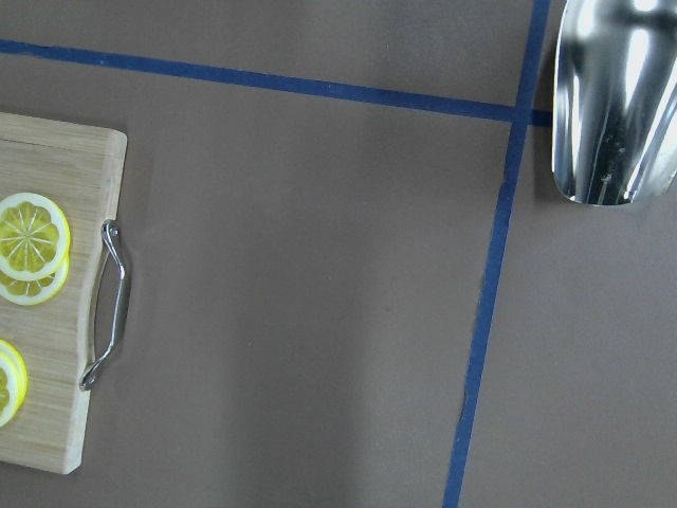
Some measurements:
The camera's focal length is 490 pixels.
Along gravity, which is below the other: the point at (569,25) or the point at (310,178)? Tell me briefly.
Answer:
It's the point at (310,178).
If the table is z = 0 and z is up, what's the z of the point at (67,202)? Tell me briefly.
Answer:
It's 1.7 centimetres up.
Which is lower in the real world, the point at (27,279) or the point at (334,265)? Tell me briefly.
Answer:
It's the point at (334,265).
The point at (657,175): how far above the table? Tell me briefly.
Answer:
It's 1.5 centimetres up.
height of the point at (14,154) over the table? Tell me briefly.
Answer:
It's 1.6 centimetres up.
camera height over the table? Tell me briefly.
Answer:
It's 32.8 centimetres up.
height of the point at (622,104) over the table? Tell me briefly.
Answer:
Its height is 2.1 centimetres.
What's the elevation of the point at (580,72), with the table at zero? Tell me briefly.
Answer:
Its height is 2.1 centimetres.
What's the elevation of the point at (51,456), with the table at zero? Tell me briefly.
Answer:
It's 1.5 centimetres up.
